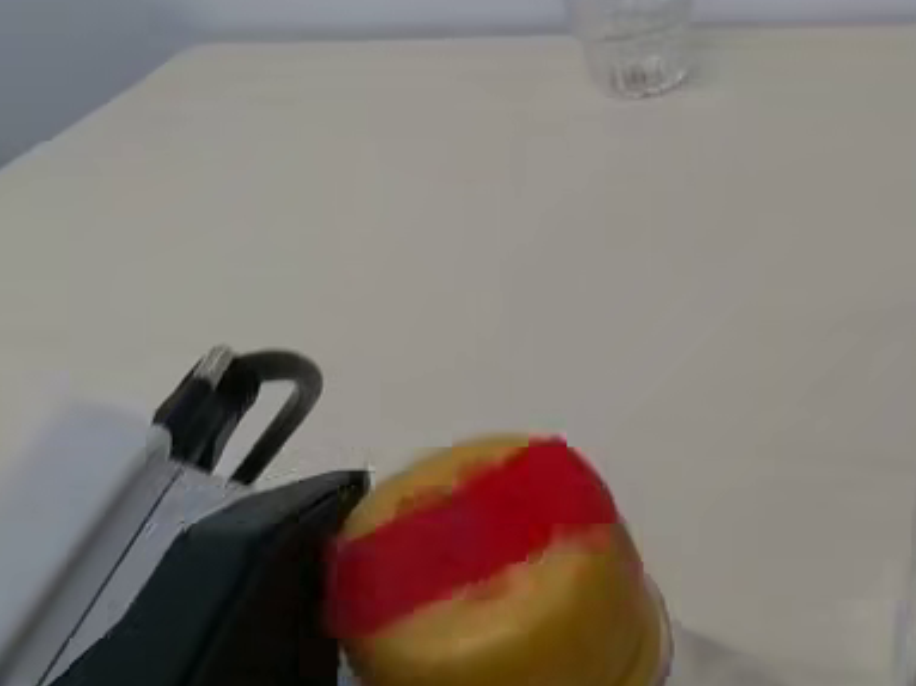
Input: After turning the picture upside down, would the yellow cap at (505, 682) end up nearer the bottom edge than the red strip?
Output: No
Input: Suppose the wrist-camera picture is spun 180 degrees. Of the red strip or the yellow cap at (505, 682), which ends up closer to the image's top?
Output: The yellow cap
